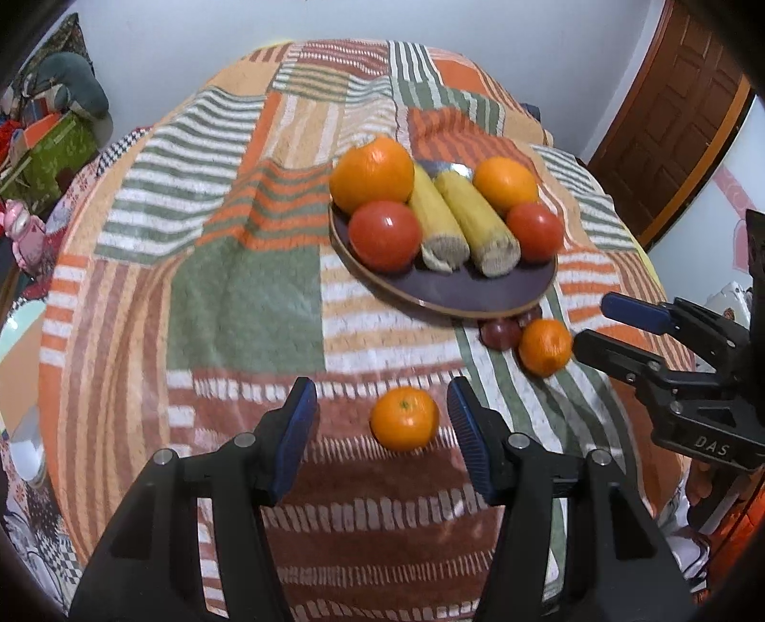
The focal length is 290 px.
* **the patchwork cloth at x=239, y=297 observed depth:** 6.7 in
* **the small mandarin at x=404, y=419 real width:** 1.3 in
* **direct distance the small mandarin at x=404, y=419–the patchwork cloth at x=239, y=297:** 4.9 in
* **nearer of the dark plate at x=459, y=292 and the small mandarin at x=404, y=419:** The small mandarin
